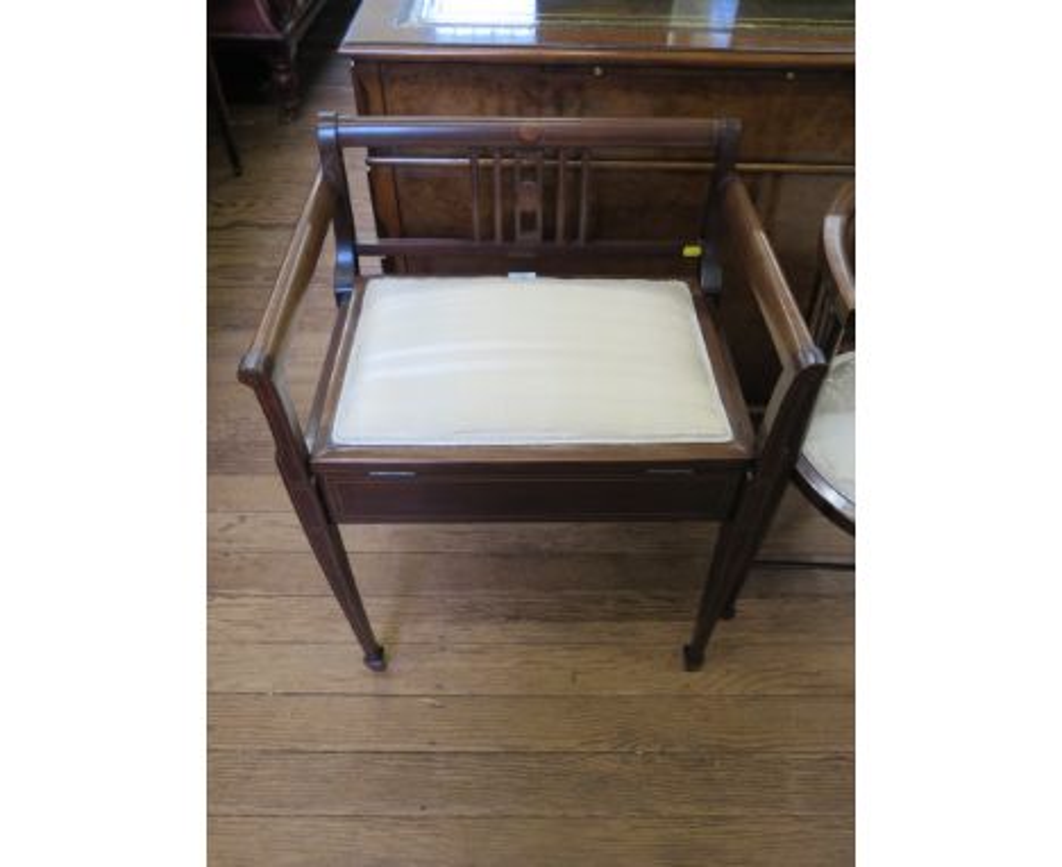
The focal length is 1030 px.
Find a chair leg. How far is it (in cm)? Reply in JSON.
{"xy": [334, 566], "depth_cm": 121.7}
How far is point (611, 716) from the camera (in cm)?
138.0
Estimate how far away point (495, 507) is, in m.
1.164
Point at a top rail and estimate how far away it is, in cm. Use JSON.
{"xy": [534, 132], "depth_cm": 122.9}
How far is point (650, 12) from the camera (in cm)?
139.4
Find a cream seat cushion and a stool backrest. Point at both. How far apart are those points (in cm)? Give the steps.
Cream seat cushion: pixel (527, 364), depth: about 116.3 cm
Stool backrest: pixel (527, 182), depth: about 135.0 cm
Difference across the image: about 25.1 cm
Depth difference = 135.0 - 116.3 = 18.7 cm
Distance = sqrt(difference across the image^2 + depth difference^2) = sqrt(25.1^2 + 18.7^2) = 31.3 cm
